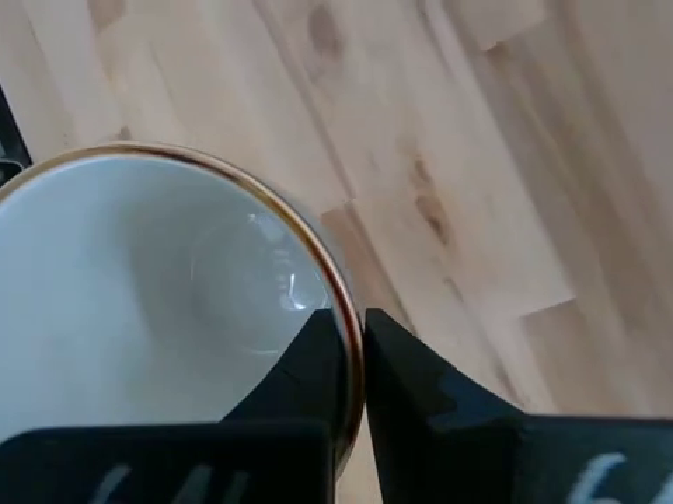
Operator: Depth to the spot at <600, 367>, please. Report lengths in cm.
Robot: 25.9 centimeters
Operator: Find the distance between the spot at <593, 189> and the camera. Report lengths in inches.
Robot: 9.9 inches
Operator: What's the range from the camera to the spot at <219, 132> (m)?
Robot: 0.303 meters
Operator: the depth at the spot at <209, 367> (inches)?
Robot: 5.8 inches
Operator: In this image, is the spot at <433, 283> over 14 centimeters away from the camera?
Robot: Yes
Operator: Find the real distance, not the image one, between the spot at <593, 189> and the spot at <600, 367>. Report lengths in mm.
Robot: 98 millimeters
